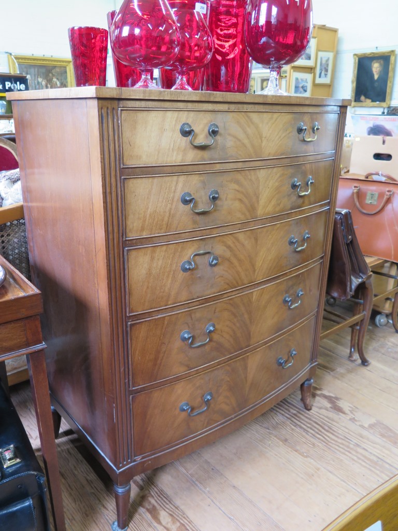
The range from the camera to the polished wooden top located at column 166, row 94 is 1.58 metres.
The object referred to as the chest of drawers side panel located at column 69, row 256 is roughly 0.93 metres long.
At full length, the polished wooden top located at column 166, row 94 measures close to 0.82 metres.
